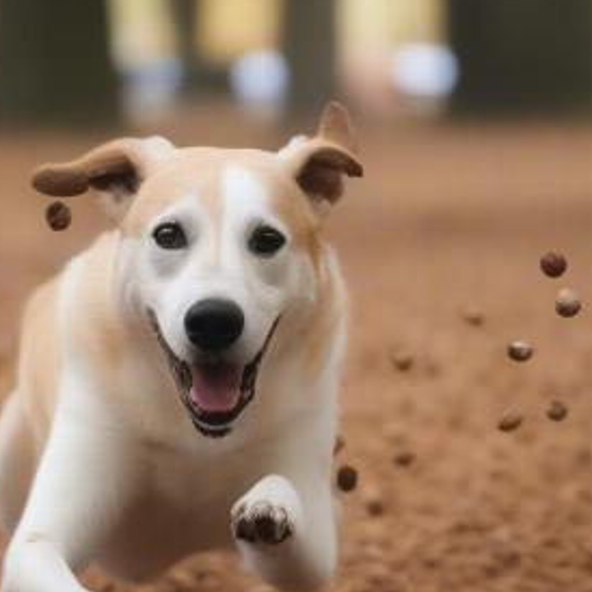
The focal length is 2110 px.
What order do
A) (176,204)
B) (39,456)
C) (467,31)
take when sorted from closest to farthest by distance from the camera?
(176,204)
(39,456)
(467,31)

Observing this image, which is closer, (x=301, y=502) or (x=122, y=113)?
(x=301, y=502)

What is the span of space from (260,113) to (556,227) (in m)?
17.2

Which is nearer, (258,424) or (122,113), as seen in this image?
(258,424)

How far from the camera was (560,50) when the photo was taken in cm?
2459

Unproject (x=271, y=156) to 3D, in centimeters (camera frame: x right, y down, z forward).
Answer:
(-5, -29, 446)

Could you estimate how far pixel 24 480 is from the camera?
5374mm

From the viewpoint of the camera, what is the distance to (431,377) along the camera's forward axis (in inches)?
347

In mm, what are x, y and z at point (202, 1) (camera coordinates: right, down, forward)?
(-1646, -5157, 37003)

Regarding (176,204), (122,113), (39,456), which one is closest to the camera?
(176,204)

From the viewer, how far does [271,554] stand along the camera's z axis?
4.49 m

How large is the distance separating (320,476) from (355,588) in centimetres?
109

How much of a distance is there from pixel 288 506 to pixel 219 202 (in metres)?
0.64

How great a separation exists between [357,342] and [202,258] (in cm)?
552

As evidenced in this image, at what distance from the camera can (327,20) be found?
88.1 ft

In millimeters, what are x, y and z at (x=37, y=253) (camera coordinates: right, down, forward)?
(-1558, -254, 12707)

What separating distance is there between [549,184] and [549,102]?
777 centimetres

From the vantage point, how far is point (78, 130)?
19001mm

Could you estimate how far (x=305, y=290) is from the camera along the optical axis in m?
4.35

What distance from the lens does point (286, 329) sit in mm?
4391

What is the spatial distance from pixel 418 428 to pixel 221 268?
3.72 metres

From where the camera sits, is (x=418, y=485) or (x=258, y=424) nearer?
(x=258, y=424)

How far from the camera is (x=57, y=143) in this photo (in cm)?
1840
